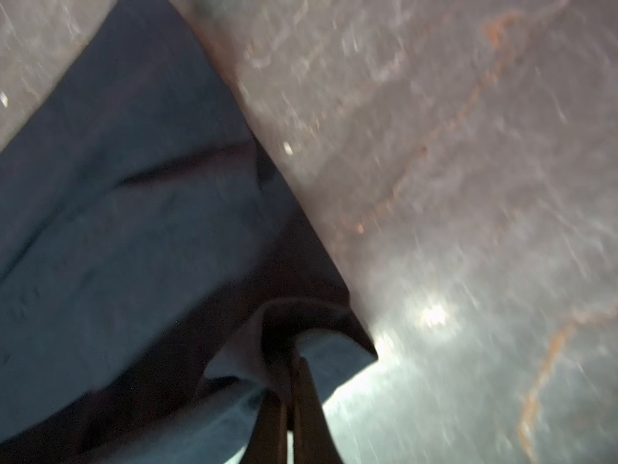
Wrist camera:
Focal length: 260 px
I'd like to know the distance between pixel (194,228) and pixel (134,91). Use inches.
3.7
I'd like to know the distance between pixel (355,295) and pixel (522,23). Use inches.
6.5
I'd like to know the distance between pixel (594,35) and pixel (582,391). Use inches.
6.9
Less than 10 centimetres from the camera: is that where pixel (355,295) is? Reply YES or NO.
NO
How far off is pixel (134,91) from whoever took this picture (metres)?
0.159
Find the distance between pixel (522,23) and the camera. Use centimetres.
14.8
